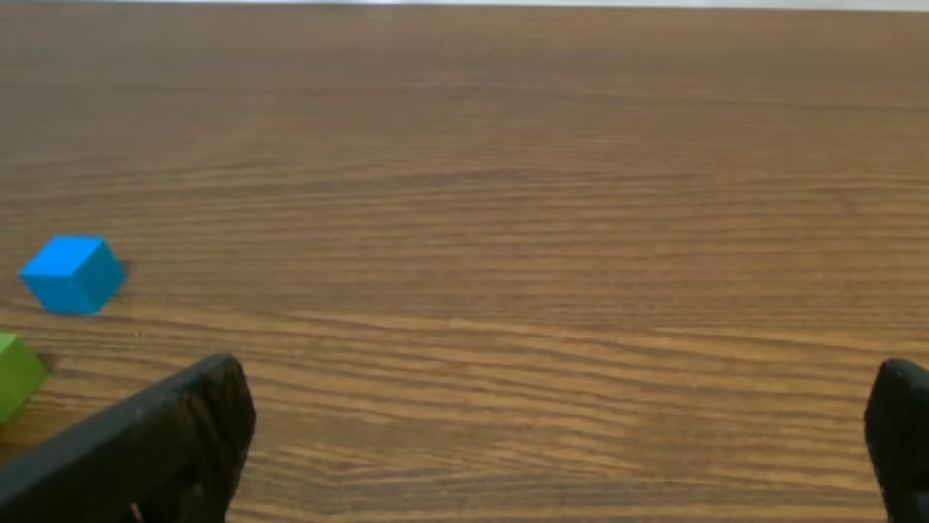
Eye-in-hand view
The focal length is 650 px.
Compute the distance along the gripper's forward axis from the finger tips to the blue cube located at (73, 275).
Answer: 168 millimetres or so.
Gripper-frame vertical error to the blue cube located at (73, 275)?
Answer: It's 101 millimetres down in the gripper's frame.
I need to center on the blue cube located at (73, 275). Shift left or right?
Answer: Should be left.
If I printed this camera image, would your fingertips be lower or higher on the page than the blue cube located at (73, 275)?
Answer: In the camera image, the fingertips appear lower than the blue cube located at (73, 275).
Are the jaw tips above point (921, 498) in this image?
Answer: Yes.
